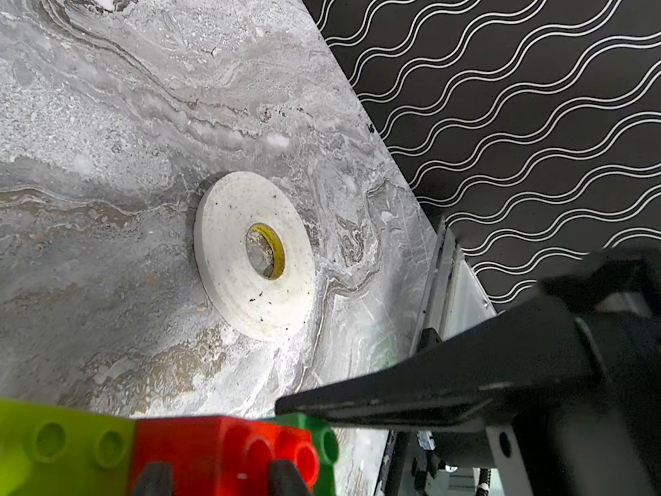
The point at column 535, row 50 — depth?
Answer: Estimated at 53.3 cm.
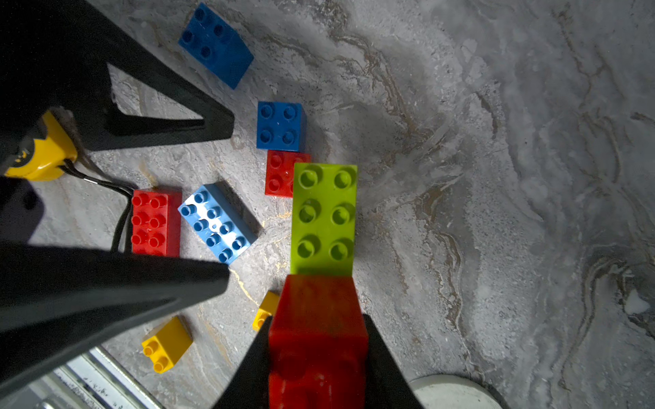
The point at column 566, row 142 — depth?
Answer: Estimated at 18.9 cm.
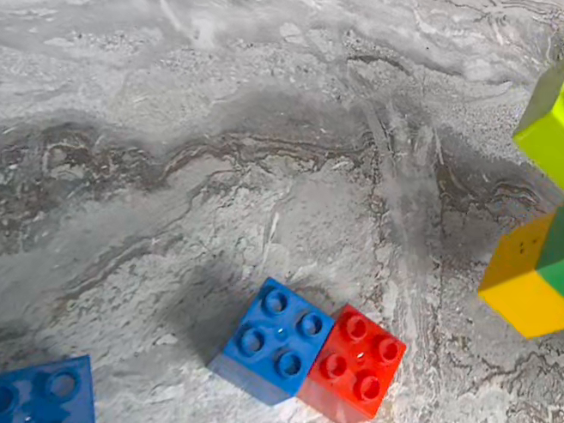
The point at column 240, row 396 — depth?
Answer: Estimated at 26.2 cm.
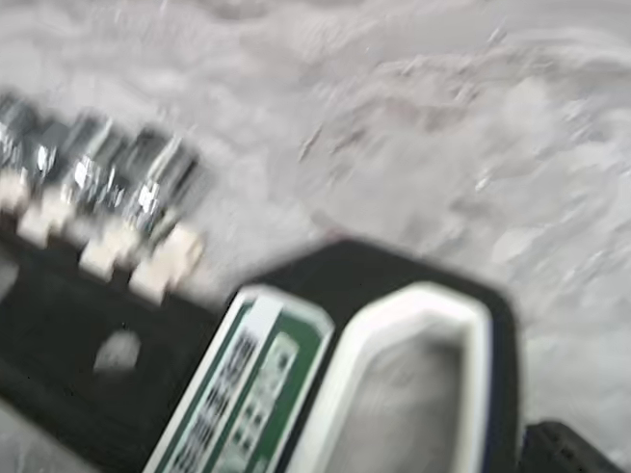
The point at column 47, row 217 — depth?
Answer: Estimated at 22.1 cm.
